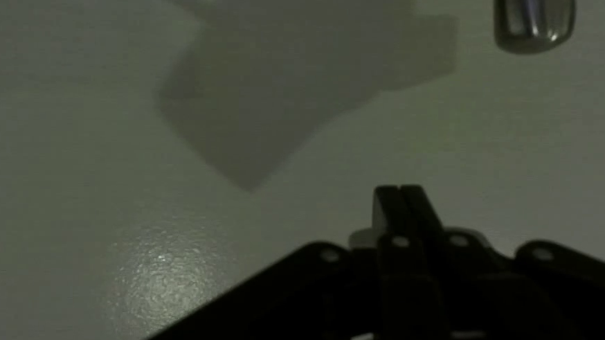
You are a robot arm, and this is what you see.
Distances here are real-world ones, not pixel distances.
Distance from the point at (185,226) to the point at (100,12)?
~4.6 inches
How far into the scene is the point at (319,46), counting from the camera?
~10.8 inches
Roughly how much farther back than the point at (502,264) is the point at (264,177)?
~6.3 inches
